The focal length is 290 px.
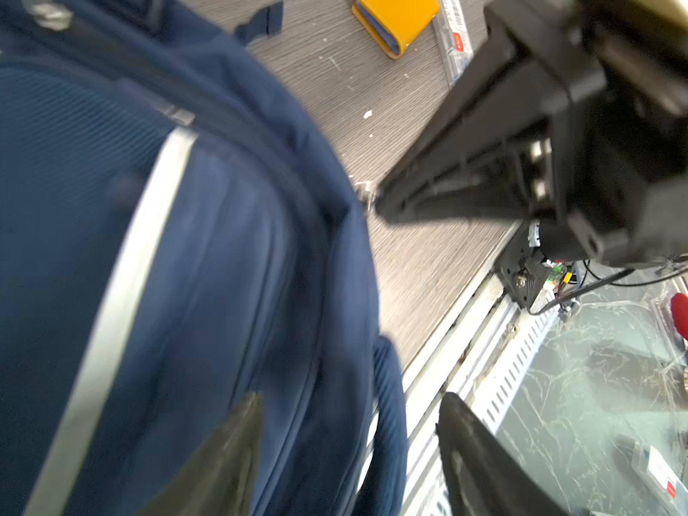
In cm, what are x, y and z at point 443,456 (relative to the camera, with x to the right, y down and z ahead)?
(3.1, 5.7, 9.1)

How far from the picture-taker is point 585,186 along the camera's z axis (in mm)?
100

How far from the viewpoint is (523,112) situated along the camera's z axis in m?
0.086

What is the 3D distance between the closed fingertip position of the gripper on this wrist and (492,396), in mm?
298

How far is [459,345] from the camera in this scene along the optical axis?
1.041ft

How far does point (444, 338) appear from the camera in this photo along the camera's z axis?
1.017ft

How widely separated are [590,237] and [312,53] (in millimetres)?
284

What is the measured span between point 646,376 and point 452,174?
620mm

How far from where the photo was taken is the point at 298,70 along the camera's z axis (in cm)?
27.1

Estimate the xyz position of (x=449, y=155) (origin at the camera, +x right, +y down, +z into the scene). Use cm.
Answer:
(4.0, -3.7, 10.9)

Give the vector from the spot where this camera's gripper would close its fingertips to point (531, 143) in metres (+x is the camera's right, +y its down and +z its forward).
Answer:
(0.062, -0.083, -0.002)

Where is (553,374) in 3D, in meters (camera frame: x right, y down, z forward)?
(0.270, 0.140, 0.376)

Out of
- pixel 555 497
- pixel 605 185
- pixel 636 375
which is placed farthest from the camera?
pixel 636 375

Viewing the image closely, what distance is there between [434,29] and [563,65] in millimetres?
369

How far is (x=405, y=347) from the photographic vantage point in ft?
0.941

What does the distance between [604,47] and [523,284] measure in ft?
1.081

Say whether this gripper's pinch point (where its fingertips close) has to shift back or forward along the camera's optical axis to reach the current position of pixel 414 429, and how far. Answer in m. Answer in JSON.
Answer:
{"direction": "forward", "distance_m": 0.182}

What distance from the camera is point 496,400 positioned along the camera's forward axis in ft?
1.071

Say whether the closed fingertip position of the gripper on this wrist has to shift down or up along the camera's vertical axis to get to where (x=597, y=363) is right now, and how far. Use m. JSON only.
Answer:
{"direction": "down", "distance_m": 0.096}

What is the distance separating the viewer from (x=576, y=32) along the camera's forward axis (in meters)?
0.081

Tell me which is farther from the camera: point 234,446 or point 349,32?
point 349,32

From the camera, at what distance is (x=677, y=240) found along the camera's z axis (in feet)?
0.287

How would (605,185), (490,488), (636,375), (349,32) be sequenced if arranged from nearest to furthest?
(490,488) → (605,185) → (349,32) → (636,375)

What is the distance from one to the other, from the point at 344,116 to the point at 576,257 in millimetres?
334

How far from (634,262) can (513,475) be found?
3.31 inches

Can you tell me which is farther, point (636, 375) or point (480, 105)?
point (636, 375)

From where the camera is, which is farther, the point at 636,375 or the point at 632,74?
the point at 636,375
